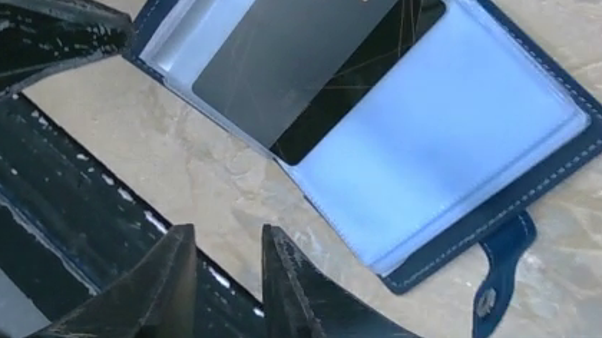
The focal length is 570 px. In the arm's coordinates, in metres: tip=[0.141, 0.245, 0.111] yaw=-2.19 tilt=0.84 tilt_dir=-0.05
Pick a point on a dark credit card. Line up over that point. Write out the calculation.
Dark credit card: pixel (340, 13)
Spot straight below the gripper: (342, 176)
Gap right in the image ≈ 0.002 m
Gap up in the image ≈ 0.061 m
Image right, in the arm's axes = (cos(yaw), sin(yaw)) = (cos(-2.19), sin(-2.19)) = (-0.580, -0.814)
Image up, in the arm's axes = (-sin(yaw), cos(yaw)) = (0.814, -0.580)
Move = gap right × image right + gap up × image up = 0.002 × (-0.580, -0.814) + 0.061 × (0.814, -0.580) = (0.048, -0.037) m
Target = tip + move = (0.141, 0.245) + (0.048, -0.037) = (0.189, 0.208) m
Distance to move = √(0.048² + (-0.037)²) = 0.061 m
Lined up before the move (within 0.02 m)? 0.061 ≥ 0.02, so no
